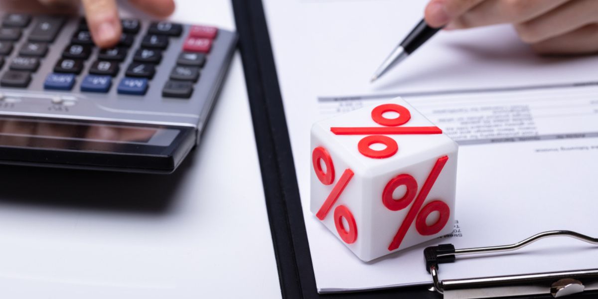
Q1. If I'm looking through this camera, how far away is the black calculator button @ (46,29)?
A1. 47.0cm.

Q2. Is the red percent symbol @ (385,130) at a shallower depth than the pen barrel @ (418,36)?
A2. Yes.

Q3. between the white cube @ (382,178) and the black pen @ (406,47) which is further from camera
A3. The black pen.

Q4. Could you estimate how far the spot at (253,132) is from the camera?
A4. 44.0cm.

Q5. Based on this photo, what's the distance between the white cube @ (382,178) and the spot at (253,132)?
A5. 10.5cm.

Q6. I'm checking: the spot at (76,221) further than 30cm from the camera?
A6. Yes.

